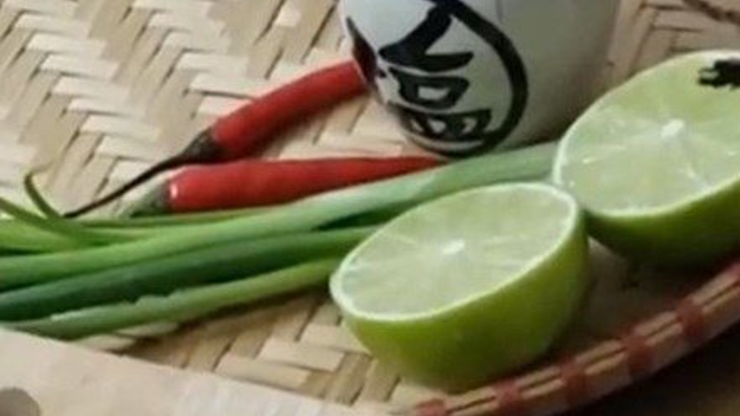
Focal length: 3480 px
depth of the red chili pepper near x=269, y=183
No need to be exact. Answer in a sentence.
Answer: Its depth is about 76cm.
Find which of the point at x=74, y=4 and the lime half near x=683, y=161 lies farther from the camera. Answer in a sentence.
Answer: My answer is the point at x=74, y=4.
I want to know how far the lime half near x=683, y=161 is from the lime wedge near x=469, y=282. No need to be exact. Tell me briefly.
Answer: Roughly 5cm in a straight line.
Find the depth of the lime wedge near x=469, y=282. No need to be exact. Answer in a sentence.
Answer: The depth is 70cm.
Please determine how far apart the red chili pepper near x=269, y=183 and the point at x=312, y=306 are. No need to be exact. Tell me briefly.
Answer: Roughly 4cm in a straight line.
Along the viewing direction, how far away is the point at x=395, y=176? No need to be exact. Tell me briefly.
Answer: Maybe 75cm.
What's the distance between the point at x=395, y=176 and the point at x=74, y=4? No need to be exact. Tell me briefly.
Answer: Estimated: 11cm.
